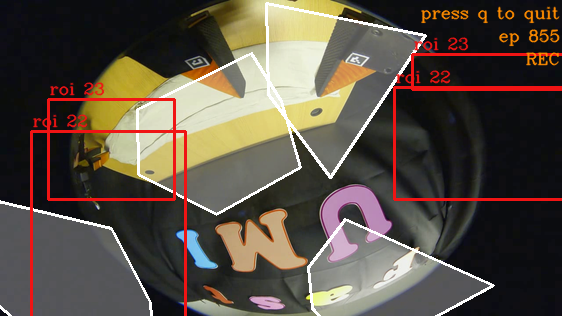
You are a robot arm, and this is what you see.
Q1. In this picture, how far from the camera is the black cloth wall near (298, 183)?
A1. Looks like 0.508 m.

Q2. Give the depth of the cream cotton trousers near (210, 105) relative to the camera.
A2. The cream cotton trousers near (210, 105) sits about 0.300 m away.

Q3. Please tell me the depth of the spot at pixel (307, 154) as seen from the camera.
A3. 0.556 m from the camera.

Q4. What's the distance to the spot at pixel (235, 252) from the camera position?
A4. I'd say 0.418 m.

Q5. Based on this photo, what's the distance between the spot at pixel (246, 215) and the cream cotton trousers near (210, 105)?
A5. That's roughly 0.443 m.

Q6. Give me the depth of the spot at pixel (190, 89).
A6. Its depth is about 0.225 m.

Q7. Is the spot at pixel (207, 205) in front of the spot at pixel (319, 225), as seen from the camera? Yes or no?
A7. No.

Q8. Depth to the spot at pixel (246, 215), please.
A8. Around 0.480 m.

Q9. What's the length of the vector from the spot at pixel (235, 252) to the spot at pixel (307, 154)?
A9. That's roughly 0.553 m.

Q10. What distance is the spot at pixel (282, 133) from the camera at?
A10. I'd say 0.590 m.

